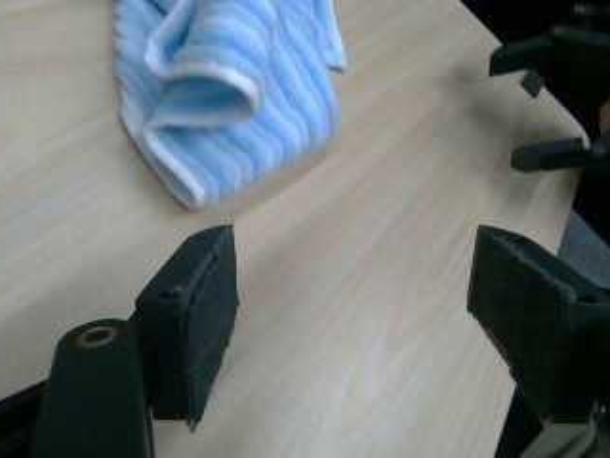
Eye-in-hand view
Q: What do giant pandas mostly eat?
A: Bamboo
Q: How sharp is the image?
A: Slightly soft and grainy
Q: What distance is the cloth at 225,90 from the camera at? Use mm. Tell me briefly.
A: Looks like 152 mm.
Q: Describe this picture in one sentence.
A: A robot gripper's black fingers are above a light wood-grain table with a folded blue and white striped cloth on it, and more black gripper-like parts are visible at the upper right.
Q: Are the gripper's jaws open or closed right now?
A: Open
